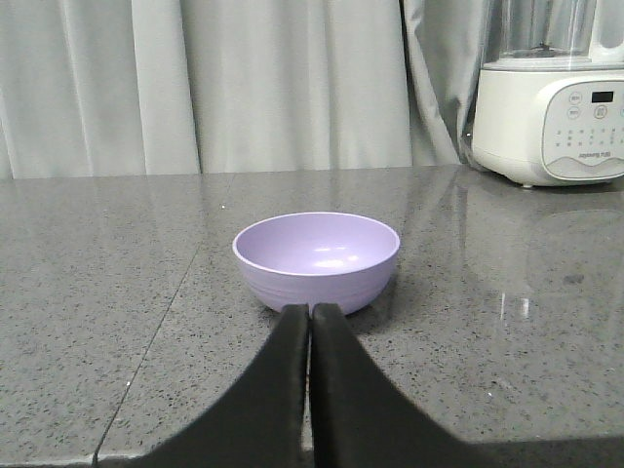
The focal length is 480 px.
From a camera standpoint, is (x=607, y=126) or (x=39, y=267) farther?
(x=607, y=126)

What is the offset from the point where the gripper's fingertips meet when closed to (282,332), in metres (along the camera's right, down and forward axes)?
(-0.006, -0.007, -0.020)

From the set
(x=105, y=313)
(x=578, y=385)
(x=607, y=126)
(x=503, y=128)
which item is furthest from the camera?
(x=503, y=128)

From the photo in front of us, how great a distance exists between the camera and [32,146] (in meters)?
0.851

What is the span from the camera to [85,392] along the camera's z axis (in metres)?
0.314

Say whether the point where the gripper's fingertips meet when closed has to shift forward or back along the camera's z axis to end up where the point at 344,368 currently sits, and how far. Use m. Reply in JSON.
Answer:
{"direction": "back", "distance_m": 0.033}

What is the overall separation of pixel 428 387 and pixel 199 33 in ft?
2.311

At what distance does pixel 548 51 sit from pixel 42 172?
845mm

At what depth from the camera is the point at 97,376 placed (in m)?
0.329

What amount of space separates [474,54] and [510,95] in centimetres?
17.8

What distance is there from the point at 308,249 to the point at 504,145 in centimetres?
41.3

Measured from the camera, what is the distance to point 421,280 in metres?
0.447

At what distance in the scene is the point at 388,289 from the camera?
0.431 metres

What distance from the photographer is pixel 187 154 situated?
0.858m

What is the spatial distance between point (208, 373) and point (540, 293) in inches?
11.11

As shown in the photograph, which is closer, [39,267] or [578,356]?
[578,356]

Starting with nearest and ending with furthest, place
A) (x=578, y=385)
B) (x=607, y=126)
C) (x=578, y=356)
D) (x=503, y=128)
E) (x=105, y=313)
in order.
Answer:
(x=578, y=385)
(x=578, y=356)
(x=105, y=313)
(x=607, y=126)
(x=503, y=128)

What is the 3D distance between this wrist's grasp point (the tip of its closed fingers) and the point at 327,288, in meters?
0.214

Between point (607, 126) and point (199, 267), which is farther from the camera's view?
point (607, 126)

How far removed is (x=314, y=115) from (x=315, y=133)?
3.1 cm

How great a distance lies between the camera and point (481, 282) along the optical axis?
0.443 meters

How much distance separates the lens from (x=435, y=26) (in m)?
0.838

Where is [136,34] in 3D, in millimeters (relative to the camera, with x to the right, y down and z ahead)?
(-281, -297, 792)

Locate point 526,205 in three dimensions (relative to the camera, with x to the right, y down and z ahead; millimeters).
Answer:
(284, -18, 649)

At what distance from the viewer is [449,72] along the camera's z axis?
2.871ft

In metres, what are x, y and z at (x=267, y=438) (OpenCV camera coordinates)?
(-0.006, 0.029, 0.065)

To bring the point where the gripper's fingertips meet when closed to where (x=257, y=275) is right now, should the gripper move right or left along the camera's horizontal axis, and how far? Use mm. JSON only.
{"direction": "left", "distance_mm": 38}
